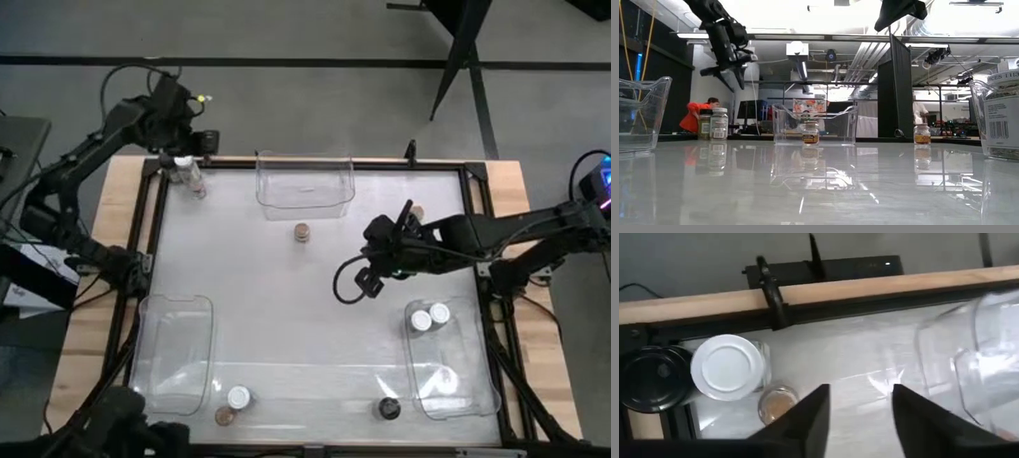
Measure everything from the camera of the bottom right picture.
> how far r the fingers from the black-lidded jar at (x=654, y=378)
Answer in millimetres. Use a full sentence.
From the end effector fingertips to the black-lidded jar at (x=654, y=378) it is 136 mm.
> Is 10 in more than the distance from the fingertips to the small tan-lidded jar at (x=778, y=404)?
yep
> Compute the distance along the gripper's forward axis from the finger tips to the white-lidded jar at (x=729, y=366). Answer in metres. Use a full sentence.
Along where the gripper points, the separation between its tips and the white-lidded jar at (x=729, y=366) is 0.036 m.
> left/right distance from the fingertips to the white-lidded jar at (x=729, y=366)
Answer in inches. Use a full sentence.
Centering the tool tip on the white-lidded jar at (x=729, y=366) calls for a sideways translation of 3.3 in left.
